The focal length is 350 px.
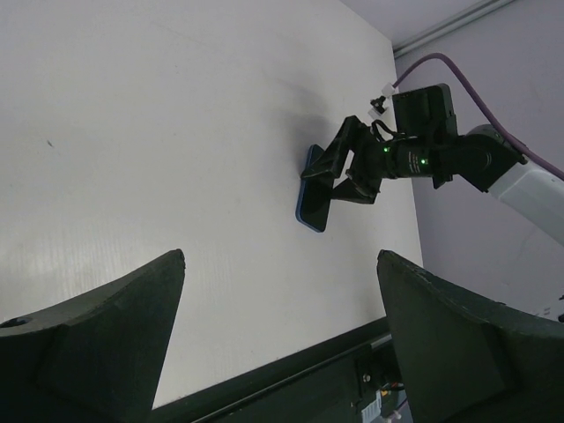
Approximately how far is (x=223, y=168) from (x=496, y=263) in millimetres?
696

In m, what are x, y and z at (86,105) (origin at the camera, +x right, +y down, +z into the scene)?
(-0.200, -0.113, 0.347)

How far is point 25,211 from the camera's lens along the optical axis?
300 mm

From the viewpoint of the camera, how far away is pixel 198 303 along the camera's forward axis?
0.408 metres

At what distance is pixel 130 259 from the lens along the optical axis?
35.9 centimetres

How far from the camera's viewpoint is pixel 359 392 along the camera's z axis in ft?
1.970

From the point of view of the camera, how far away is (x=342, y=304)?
606 millimetres

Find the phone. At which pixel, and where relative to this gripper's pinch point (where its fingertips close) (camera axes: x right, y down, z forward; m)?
(313, 204), offset (0.050, -0.037, 0.425)

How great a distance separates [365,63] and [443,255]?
1.680ft

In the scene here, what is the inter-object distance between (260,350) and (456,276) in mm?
586

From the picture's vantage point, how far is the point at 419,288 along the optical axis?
10.1cm

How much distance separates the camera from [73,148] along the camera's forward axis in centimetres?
33.3

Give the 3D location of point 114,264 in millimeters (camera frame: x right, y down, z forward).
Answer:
(-171, 48, 346)

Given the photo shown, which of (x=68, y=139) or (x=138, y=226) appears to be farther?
(x=138, y=226)

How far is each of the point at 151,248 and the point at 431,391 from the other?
1.109 feet

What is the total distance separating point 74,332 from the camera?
0.072 m

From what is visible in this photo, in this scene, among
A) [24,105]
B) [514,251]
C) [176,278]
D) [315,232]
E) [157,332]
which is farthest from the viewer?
[514,251]

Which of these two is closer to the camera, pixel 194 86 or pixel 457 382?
pixel 457 382
